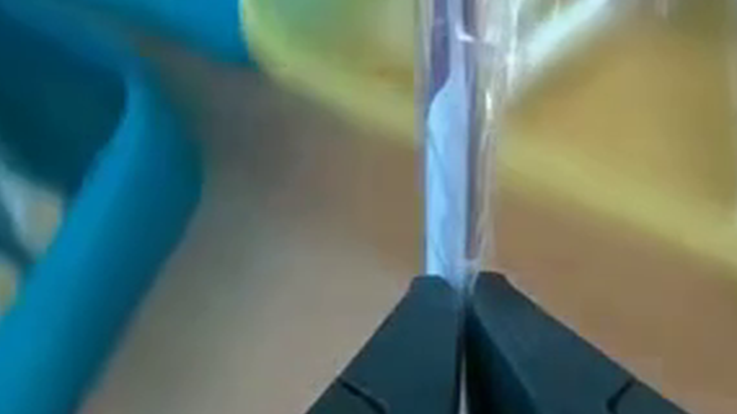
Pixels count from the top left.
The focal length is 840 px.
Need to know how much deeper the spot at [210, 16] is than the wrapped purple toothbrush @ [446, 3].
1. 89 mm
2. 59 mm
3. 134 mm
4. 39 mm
1. 89 mm

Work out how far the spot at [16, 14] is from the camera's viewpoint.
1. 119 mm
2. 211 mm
2. 211 mm

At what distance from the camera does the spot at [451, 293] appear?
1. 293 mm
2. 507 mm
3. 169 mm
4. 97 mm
4. 97 mm

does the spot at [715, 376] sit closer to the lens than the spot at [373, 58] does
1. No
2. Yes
2. Yes

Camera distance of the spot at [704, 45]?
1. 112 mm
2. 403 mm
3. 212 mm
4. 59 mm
3. 212 mm

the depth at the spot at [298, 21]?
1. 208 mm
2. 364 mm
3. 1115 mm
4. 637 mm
1. 208 mm

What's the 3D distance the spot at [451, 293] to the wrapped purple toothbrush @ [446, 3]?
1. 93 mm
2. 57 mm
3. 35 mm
3. 35 mm

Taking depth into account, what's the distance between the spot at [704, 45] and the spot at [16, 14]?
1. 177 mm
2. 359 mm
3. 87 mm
1. 177 mm

